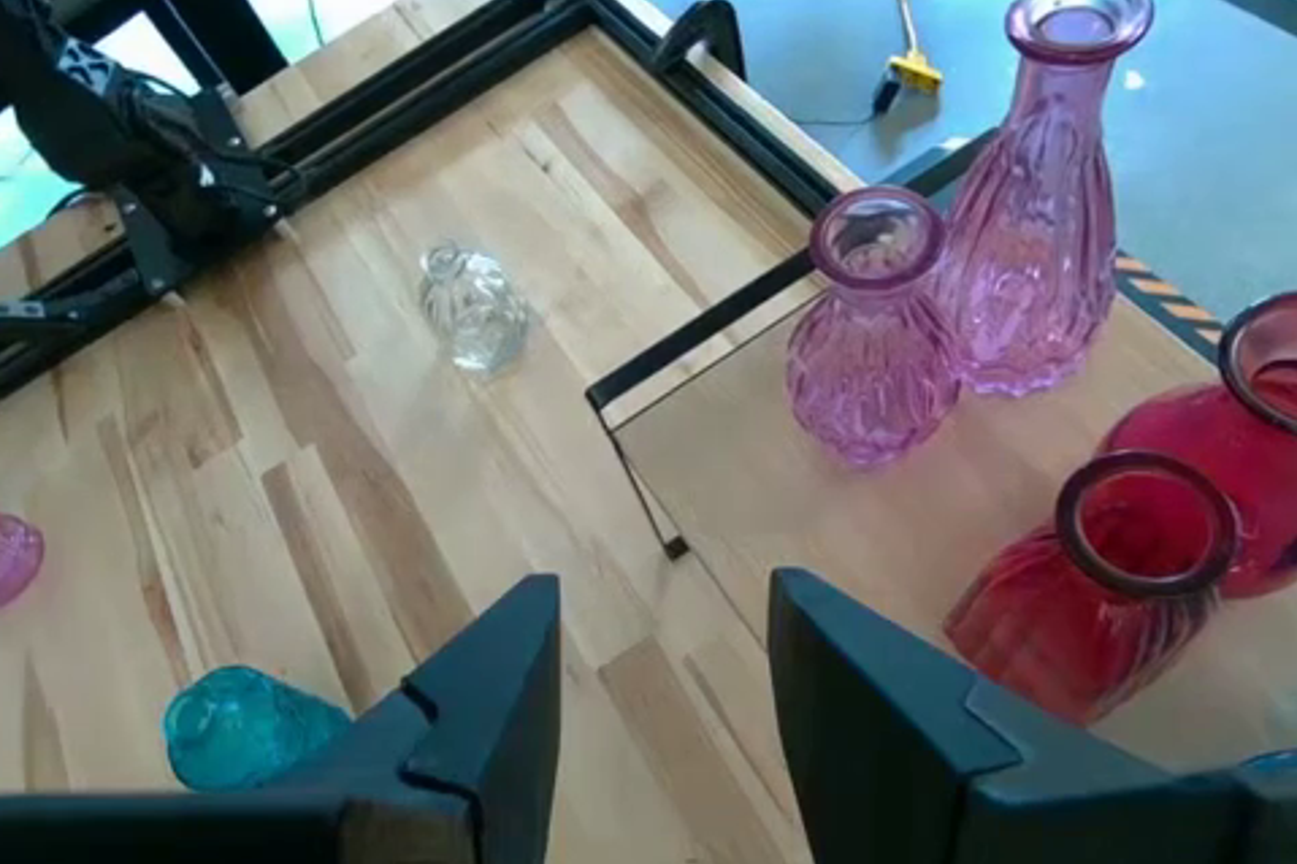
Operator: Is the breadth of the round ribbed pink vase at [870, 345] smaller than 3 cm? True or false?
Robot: False
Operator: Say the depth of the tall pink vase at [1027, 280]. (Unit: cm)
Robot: It's about 29.4 cm away.
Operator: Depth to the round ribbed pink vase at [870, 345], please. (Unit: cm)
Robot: Maybe 28.9 cm.
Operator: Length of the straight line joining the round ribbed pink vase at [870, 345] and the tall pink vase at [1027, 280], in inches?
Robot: They're about 2.3 in apart.
